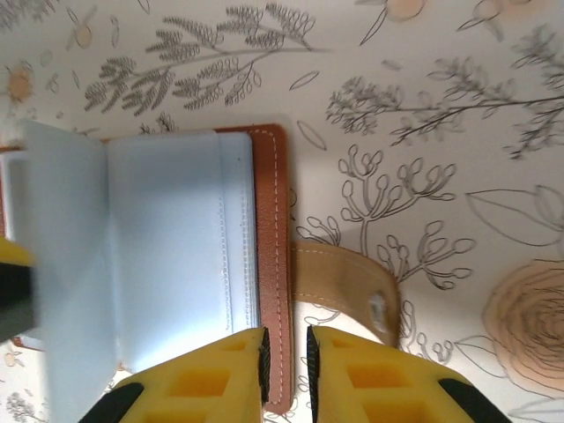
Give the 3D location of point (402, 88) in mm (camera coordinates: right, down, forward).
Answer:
(36, -38, 105)

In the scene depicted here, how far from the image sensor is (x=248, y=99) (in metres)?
0.12

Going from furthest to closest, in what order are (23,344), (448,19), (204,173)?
1. (23,344)
2. (204,173)
3. (448,19)

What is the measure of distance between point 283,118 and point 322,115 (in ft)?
0.05

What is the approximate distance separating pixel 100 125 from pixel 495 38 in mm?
152

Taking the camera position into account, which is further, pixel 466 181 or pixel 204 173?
pixel 204 173

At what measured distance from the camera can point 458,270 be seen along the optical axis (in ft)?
0.34

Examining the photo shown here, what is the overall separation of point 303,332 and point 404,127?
0.08 m

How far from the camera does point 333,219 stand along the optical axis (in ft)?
0.38

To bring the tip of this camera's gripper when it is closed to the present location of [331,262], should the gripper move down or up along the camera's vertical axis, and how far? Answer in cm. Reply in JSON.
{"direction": "up", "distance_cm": 1.8}

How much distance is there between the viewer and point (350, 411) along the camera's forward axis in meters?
0.05

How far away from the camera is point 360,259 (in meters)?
0.11

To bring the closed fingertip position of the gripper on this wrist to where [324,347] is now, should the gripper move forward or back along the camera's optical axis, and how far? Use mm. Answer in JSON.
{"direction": "back", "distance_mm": 17}

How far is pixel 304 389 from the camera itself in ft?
0.41

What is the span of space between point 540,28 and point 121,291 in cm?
16.7

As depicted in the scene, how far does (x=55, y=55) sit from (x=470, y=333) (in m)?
0.20

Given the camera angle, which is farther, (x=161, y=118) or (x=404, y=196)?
(x=161, y=118)

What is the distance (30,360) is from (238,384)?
0.611ft

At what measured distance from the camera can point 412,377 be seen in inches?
2.49

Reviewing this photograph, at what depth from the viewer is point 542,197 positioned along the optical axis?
3.71 inches

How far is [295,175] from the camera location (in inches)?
4.73

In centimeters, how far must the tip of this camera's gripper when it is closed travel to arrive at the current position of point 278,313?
2.8

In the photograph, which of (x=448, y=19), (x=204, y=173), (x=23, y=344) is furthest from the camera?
(x=23, y=344)

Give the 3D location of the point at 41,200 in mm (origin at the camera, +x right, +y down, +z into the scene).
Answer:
(-69, -3, 96)

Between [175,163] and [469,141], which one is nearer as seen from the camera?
[469,141]

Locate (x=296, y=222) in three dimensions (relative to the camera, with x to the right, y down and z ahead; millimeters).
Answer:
(4, 4, 121)

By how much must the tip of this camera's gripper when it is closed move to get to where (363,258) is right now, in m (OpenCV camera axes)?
(0.025, -0.020, 0.020)
